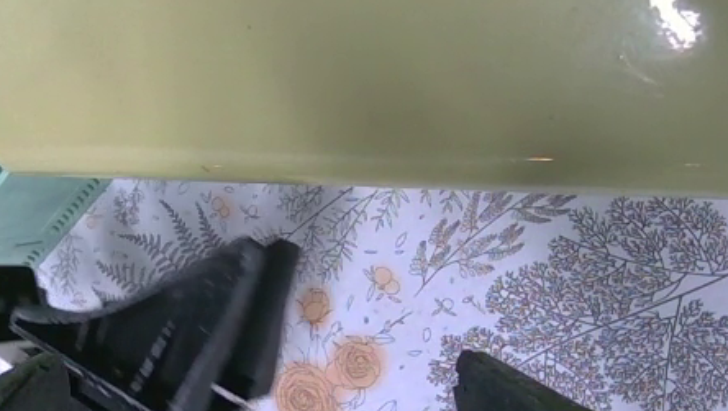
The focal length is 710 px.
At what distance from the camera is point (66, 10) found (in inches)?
7.87

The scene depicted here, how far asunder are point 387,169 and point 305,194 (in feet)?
0.703

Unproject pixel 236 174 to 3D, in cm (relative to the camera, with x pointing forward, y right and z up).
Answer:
(19.5, -3.5, 0.9)

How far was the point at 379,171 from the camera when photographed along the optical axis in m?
0.178

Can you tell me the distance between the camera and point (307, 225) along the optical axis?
38.9 cm

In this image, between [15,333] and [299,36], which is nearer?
[299,36]

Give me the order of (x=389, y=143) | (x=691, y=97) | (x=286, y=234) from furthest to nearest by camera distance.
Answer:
(x=286, y=234)
(x=389, y=143)
(x=691, y=97)

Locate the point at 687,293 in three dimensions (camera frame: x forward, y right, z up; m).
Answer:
(0.318, 0.135, -0.038)

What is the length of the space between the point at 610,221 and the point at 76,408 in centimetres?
24.5

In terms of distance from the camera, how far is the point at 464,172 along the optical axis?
0.555 ft

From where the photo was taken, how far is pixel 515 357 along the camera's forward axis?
34.9cm

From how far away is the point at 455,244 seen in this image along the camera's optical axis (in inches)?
14.04

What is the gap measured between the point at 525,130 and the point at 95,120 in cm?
12.4

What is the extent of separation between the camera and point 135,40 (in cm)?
19.4

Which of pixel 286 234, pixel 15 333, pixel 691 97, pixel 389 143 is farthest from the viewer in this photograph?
pixel 286 234

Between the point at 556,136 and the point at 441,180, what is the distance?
0.028 m

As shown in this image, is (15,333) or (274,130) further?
(15,333)

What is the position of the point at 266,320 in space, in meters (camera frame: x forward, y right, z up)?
(0.313, -0.044, -0.052)

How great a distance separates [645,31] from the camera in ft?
0.482

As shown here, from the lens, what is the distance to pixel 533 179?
164 millimetres

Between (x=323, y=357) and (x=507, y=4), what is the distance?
0.896 ft

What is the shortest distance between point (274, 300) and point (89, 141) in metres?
0.129

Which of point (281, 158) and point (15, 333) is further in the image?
point (15, 333)
